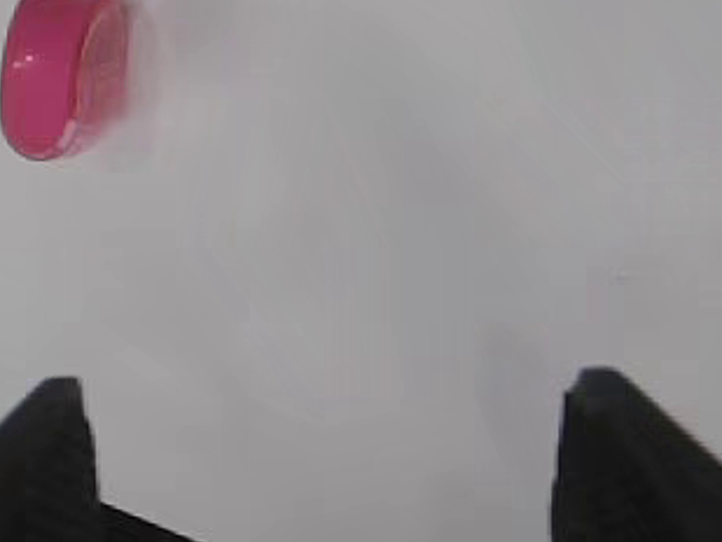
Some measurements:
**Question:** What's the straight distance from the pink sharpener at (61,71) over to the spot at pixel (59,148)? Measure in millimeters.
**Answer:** ~19 millimeters.

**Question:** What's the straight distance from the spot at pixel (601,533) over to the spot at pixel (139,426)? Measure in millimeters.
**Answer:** ~234 millimeters.

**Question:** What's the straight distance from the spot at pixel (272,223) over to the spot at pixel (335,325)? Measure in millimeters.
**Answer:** ~32 millimeters.

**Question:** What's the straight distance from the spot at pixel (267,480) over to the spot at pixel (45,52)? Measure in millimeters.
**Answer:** ~135 millimeters.

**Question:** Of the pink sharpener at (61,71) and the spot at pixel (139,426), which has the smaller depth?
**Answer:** The pink sharpener at (61,71).

